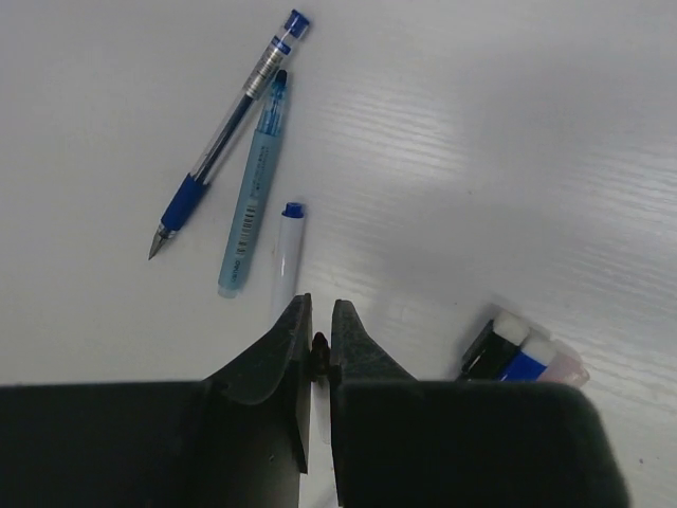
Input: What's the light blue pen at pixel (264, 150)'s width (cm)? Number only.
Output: 1.2
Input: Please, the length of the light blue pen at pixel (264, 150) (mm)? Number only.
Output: 107
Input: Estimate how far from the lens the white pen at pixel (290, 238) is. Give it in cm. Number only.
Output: 18.6
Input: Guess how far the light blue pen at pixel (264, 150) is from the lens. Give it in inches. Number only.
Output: 6.9
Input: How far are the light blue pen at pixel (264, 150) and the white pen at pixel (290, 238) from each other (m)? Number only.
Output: 0.039
